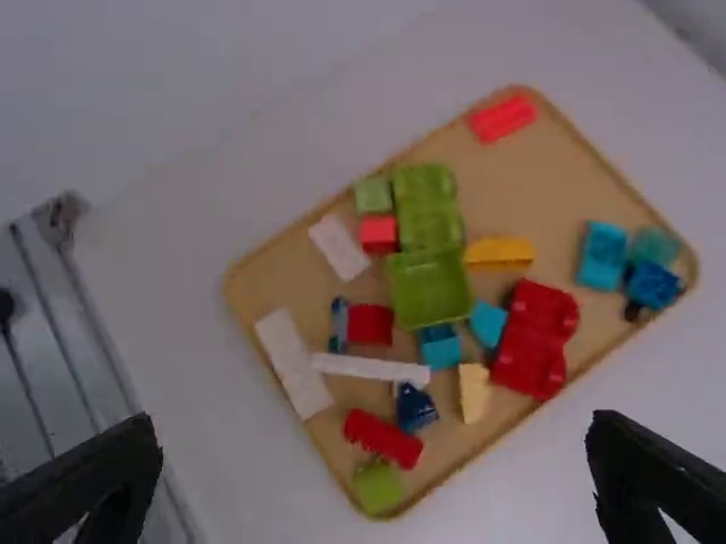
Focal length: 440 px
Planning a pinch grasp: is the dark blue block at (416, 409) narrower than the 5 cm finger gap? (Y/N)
Y

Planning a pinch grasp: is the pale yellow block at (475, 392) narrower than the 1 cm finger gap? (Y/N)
N

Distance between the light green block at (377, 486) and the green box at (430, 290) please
approximately 16.5 cm

